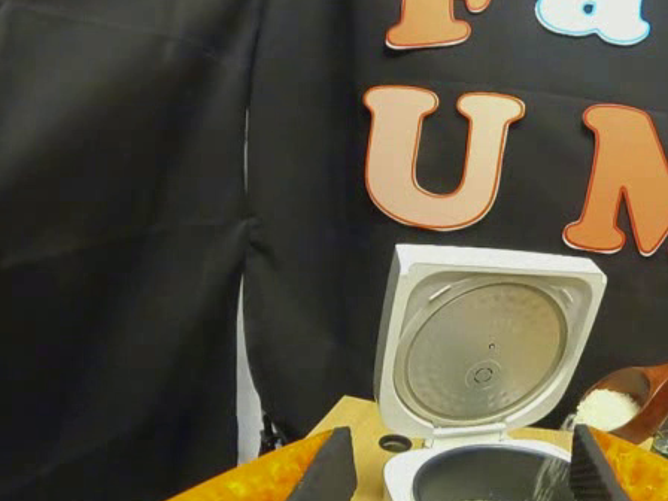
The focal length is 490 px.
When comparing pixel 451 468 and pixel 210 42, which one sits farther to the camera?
pixel 210 42

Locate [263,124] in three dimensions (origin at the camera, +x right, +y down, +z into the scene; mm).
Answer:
(-168, -310, 1022)

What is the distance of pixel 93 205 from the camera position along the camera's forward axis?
28.15 inches

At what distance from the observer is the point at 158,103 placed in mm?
801

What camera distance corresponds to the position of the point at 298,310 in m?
1.08

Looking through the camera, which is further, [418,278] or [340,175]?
[340,175]

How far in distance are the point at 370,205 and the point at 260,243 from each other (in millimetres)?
279

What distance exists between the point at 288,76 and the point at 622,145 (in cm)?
71.1

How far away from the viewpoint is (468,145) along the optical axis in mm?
849

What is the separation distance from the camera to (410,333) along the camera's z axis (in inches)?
17.01

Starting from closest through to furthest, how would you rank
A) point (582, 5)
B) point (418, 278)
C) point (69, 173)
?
point (418, 278) → point (69, 173) → point (582, 5)

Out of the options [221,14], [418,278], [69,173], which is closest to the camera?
[418,278]

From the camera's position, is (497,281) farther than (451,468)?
No

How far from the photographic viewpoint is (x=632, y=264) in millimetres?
745

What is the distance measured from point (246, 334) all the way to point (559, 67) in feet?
3.09

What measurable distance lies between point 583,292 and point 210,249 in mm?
779

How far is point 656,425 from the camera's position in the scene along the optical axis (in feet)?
0.94

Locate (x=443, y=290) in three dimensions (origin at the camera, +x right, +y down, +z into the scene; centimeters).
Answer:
(9.8, 4.1, 42.0)

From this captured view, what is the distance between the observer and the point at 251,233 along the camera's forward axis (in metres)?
1.08

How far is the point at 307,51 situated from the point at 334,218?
0.42m

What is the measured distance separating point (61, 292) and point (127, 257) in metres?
0.16

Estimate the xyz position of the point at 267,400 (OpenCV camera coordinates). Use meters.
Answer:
(-0.181, 0.414, 1.130)

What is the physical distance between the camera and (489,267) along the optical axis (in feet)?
1.33
